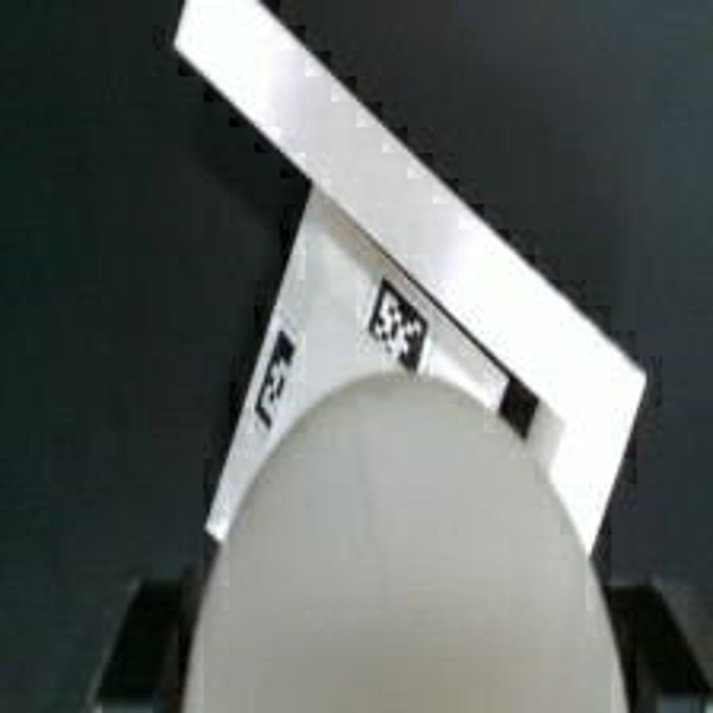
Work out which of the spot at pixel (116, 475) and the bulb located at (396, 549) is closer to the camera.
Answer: The bulb located at (396, 549)
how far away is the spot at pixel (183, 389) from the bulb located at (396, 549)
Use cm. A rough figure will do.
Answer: 16 centimetres
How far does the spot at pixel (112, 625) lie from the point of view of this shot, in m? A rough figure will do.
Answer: 0.08 metres
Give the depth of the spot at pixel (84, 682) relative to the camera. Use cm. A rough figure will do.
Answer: 7 centimetres
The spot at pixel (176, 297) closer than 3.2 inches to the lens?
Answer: No
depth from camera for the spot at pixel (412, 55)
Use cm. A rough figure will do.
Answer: 19 centimetres
